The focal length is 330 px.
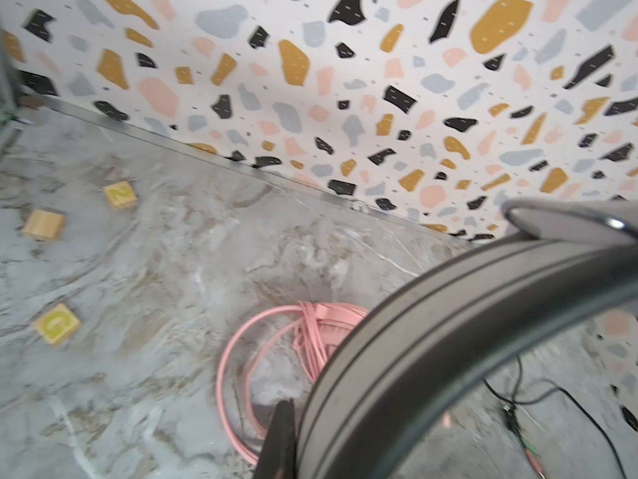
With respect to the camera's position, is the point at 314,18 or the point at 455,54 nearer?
the point at 314,18

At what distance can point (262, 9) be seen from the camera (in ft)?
1.260

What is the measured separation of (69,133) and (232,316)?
0.335 m

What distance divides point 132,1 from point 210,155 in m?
0.217

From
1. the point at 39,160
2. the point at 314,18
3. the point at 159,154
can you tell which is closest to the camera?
the point at 314,18

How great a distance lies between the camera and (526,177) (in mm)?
597

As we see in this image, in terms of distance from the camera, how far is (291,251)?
517mm

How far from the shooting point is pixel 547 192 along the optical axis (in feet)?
2.052

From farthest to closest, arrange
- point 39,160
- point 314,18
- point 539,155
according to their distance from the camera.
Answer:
point 539,155 → point 39,160 → point 314,18

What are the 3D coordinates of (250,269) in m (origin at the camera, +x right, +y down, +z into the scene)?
(-0.100, 0.042, 0.474)

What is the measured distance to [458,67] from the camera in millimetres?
438

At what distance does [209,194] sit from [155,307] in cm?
17.8

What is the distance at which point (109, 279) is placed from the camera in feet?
1.286

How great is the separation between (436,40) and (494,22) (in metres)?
0.066

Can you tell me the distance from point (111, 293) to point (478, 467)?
1.795ft

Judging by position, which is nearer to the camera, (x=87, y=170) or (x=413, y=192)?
(x=87, y=170)

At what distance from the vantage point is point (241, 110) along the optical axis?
0.496 meters

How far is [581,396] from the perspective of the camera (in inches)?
25.25

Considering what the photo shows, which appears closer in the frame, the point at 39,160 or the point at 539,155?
the point at 39,160

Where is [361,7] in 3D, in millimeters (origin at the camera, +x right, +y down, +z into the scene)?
(50, -254, 381)

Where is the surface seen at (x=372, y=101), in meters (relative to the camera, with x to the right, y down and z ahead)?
(0.077, -0.189, 0.481)

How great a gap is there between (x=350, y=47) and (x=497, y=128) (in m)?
0.266

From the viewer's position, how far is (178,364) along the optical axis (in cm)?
38.2
